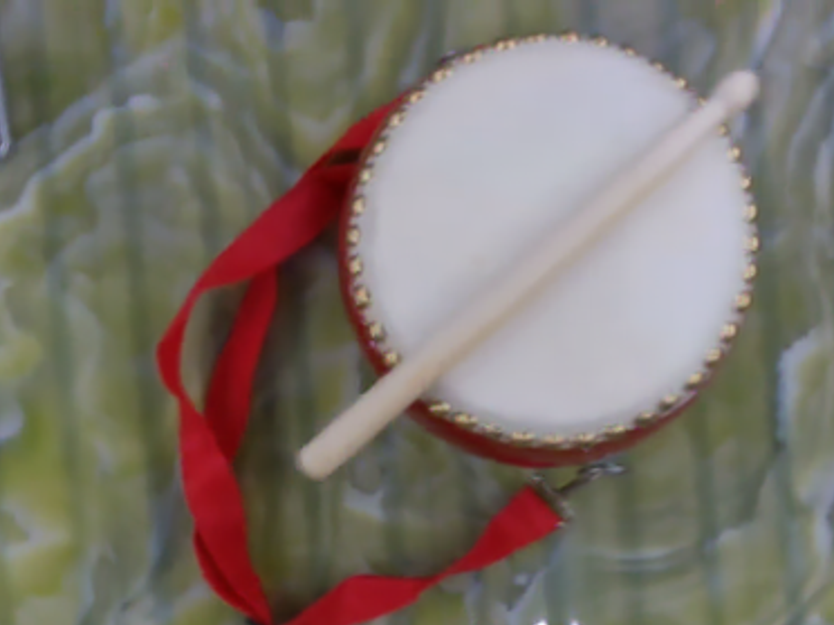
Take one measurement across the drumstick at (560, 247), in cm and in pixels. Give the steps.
Real size ≈ 22.8 cm
Opposite edges: (303, 472), (756, 77)
Size in the image = √((756 - 303)² + (472 - 77)²) = 601 px
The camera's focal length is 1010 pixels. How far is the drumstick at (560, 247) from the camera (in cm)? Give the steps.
Distance from the camera = focal length · real size / size in the image = 1010 · 22.8 / 601 = 38.3 cm
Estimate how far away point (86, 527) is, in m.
0.508
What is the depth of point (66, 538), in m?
0.508
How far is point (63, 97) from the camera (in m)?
0.508
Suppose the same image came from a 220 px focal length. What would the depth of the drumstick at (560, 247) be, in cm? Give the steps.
Distance from the camera = focal length · real size / size in the image = 220 · 22.8 / 601 = 8.3 cm
